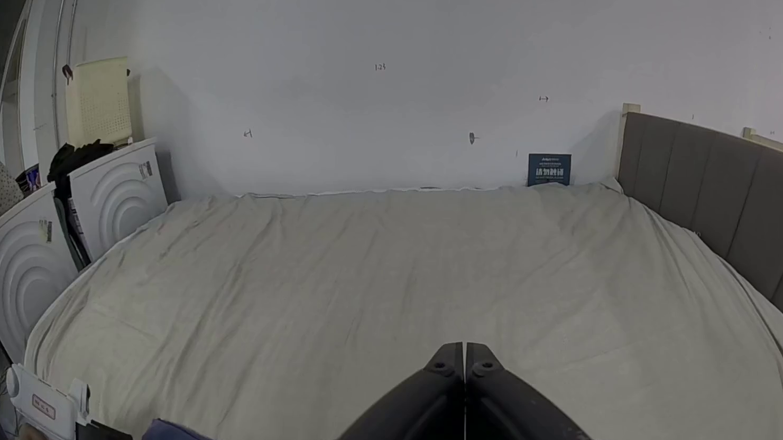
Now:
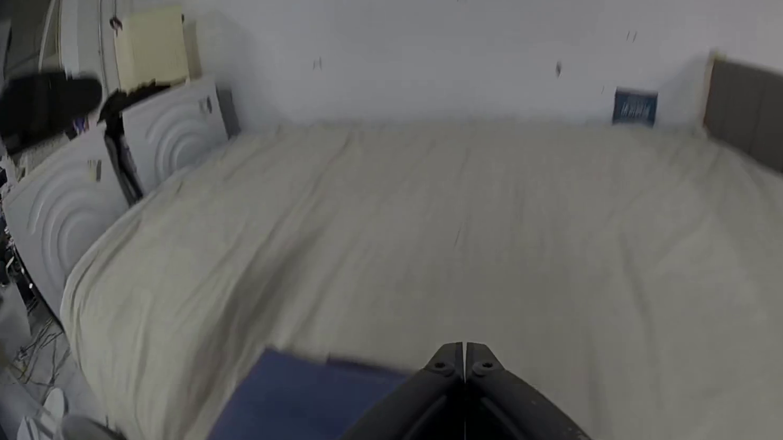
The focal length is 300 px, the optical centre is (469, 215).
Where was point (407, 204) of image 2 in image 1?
[312, 296]
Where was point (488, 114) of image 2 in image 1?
[406, 185]
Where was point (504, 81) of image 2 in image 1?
[420, 153]
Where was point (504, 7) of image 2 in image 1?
[419, 80]
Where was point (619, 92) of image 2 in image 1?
[533, 155]
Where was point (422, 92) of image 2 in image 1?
[344, 165]
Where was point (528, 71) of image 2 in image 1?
[443, 142]
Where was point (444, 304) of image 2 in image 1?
[333, 392]
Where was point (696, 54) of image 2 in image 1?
[608, 111]
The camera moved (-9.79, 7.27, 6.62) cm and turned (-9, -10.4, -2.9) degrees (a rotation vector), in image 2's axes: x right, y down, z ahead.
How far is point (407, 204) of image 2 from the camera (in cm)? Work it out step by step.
Same point in image 1: (312, 296)
Lens distortion: too large to triangulate
Estimated depth ≈ 49.1 cm
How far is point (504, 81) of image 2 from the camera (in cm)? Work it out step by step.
Same point in image 1: (420, 153)
Lens distortion: too large to triangulate
Estimated depth ≈ 102.5 cm
